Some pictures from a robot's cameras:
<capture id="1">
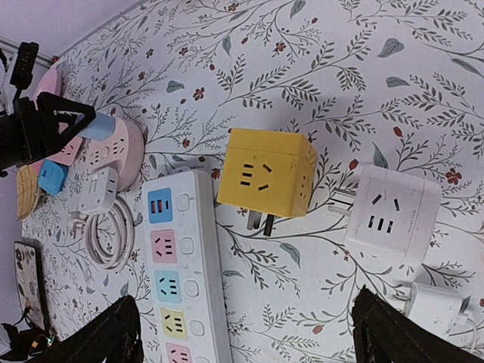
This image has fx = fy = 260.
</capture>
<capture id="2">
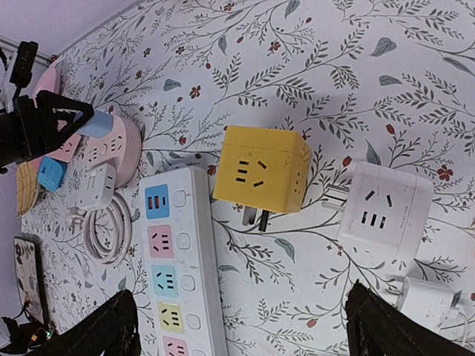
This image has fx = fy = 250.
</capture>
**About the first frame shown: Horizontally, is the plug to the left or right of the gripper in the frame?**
right

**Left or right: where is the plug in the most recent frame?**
right

